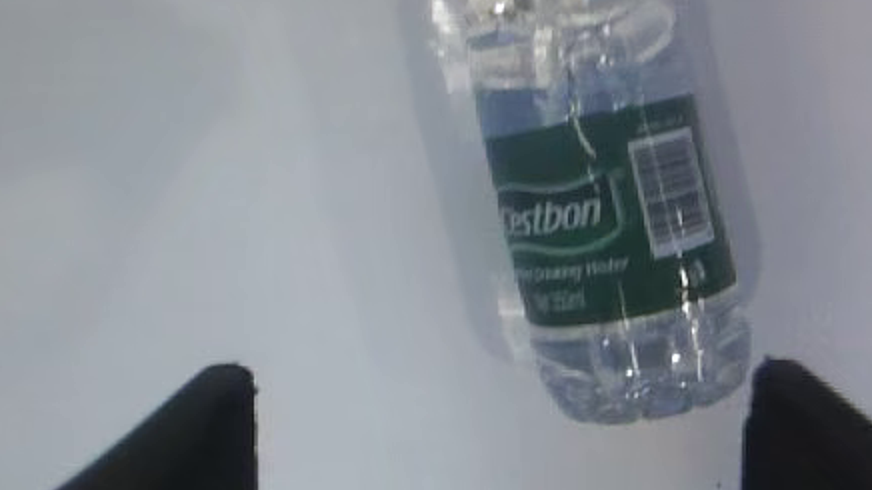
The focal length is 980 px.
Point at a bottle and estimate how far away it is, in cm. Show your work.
Pixel: (583, 71)
Endpoints: (479, 115), (692, 70)
Size in the image = sqrt((692 - 479)**2 + (115 - 70)**2) = 218 px
Physical size ~ 6.1 cm
Distance = focal length * physical size / size in the image = 980 * 6.1 / 218 = 27.4 cm
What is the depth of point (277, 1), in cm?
30.9
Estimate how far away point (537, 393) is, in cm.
31.7
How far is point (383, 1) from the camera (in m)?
0.309
